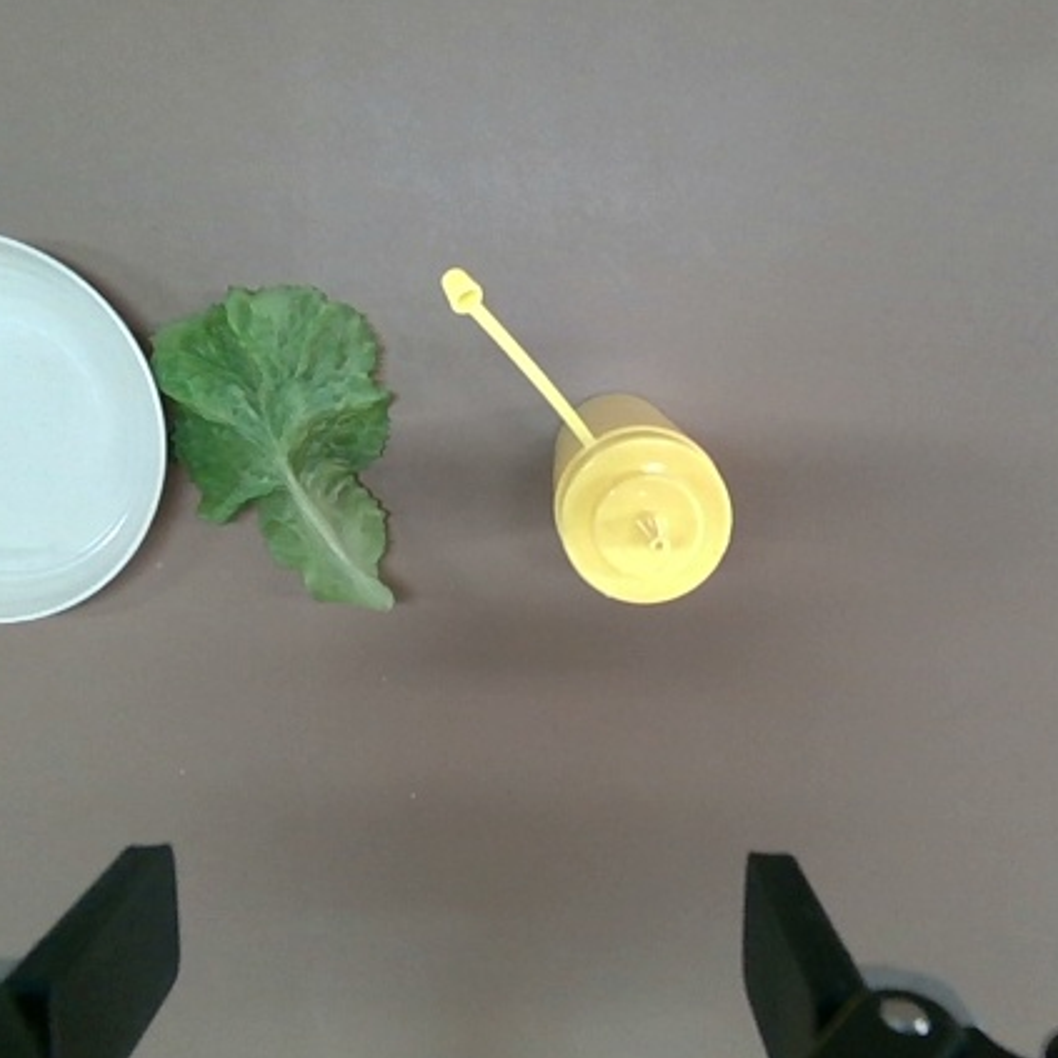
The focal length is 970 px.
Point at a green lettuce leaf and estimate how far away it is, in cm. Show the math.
Location: (268, 376)
Opposite edges: (270, 288), (273, 556)
Size in pixels = sqrt((273 - 270)**2 + (556 - 288)**2) = 268 px
Real size ~ 13.7 cm
Depth = focal length * real size / size in pixels = 970 * 13.7 / 268 = 49.6 cm
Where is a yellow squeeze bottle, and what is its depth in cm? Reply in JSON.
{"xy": [641, 496], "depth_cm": 33.5}
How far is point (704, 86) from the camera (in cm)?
46.6
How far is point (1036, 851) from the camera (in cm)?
55.0
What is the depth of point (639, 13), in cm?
46.0
